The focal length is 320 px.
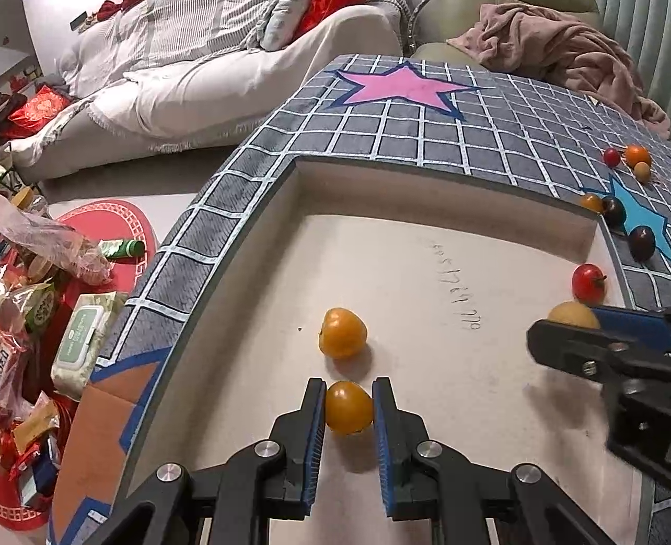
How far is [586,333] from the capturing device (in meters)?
0.090

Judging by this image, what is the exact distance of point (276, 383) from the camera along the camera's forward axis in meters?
0.142

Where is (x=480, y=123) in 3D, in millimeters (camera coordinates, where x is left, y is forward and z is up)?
(-155, 302, 167)

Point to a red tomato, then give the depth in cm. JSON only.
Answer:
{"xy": [587, 282], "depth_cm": 14.3}

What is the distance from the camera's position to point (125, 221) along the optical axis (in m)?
0.575

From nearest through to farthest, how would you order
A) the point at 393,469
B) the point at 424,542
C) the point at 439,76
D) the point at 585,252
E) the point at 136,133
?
the point at 393,469 → the point at 424,542 → the point at 585,252 → the point at 439,76 → the point at 136,133

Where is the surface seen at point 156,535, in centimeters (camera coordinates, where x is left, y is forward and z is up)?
(3.8, 4.1, -5.1)

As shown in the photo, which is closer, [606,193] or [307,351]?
[307,351]

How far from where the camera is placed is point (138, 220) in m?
0.569

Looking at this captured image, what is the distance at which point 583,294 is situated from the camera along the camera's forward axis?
0.146 meters

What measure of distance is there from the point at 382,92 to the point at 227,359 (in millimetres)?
369

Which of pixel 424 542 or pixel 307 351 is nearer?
pixel 424 542

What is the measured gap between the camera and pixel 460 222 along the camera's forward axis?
0.194 metres

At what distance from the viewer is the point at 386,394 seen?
0.339 feet

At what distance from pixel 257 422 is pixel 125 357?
0.090m

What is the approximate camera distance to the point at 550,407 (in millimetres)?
119

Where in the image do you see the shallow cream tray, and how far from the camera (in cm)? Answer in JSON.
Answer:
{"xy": [451, 240], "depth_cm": 18.9}

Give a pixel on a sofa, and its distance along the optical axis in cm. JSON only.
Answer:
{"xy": [220, 52], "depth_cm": 107.5}

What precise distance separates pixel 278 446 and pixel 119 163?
2.002 meters

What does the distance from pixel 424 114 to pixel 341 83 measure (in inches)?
5.72

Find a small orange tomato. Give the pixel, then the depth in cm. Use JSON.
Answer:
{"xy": [348, 407], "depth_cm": 11.0}
